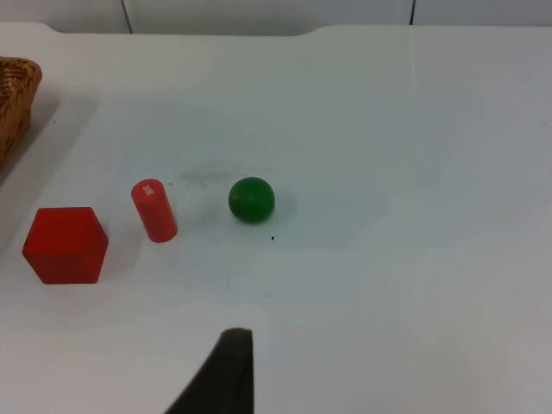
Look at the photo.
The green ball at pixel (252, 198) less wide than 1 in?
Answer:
No.
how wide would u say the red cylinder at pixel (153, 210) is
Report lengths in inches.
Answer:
Side to side, the width of the red cylinder at pixel (153, 210) is about 1.1 in.
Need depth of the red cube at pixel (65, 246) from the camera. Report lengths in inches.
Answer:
The distance between the camera and the red cube at pixel (65, 246) comes out to 17.4 in.
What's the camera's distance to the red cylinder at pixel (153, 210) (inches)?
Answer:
Measured from the camera, the red cylinder at pixel (153, 210) is 18.5 in away.
